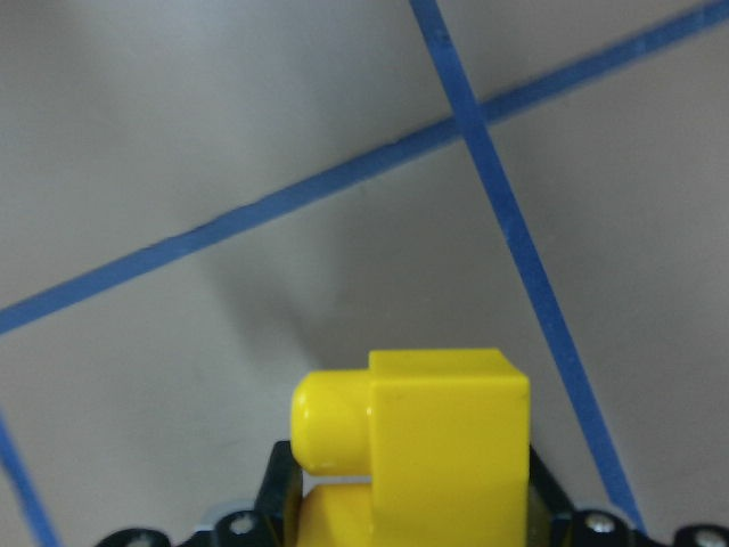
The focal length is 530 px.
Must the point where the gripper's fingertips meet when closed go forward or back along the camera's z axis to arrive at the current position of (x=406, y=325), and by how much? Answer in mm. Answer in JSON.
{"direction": "forward", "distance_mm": 67}

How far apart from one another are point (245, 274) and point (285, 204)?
0.035 metres

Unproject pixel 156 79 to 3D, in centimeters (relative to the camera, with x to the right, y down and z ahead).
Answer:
(-9.1, -8.4, 22.7)

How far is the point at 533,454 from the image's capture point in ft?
0.471

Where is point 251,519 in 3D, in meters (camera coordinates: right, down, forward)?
(-0.024, 0.051, 0.111)

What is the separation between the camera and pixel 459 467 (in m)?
0.140

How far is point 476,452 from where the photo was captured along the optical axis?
0.139 metres

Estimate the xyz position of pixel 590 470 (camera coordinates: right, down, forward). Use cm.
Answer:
(9.7, 8.4, 22.9)

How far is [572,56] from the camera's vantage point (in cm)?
22.0

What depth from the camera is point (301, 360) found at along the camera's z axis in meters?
0.230

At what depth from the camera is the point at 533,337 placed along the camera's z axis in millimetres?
226

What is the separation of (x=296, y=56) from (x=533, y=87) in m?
0.101

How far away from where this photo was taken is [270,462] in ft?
0.456

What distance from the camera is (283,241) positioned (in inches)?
8.95

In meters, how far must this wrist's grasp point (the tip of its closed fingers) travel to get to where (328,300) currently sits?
0.087

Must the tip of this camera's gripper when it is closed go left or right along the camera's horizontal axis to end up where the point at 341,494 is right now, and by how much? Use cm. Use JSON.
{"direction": "left", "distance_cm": 2.0}

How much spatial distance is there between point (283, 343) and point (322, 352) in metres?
0.018

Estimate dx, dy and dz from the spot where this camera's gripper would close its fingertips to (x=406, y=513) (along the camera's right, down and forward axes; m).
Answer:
(-0.002, 0.006, -0.019)

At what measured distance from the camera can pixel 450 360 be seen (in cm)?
15.7

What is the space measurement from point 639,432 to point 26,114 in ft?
0.983

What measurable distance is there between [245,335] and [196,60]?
0.392 ft

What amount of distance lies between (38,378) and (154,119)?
0.414 ft
